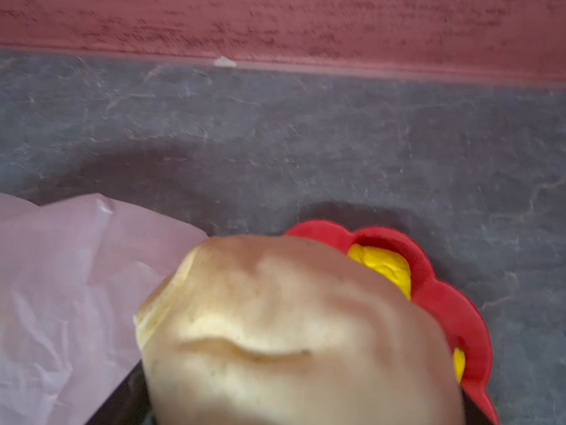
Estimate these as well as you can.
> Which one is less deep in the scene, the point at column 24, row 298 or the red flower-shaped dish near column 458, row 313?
point at column 24, row 298
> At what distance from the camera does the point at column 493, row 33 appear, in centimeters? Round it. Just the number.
41
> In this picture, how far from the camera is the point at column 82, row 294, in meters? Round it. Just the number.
0.24
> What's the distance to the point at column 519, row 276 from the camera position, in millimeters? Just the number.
365
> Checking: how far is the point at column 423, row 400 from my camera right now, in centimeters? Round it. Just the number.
7
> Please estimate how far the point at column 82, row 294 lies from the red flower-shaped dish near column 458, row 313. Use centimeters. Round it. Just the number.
32
